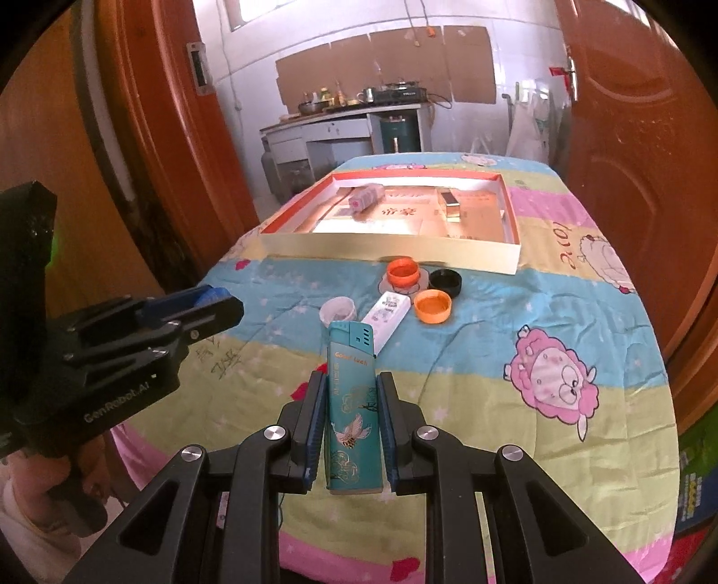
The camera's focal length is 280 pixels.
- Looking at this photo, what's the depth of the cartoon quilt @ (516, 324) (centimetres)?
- approx. 19.5 centimetres
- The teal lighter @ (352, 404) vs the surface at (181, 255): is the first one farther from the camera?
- no
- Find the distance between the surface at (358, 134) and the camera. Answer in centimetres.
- approx. 155.7 centimetres
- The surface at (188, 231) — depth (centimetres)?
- approx. 32.8 centimetres
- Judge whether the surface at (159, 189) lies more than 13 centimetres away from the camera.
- yes
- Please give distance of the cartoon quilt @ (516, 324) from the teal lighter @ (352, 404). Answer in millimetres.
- approx. 156 millimetres
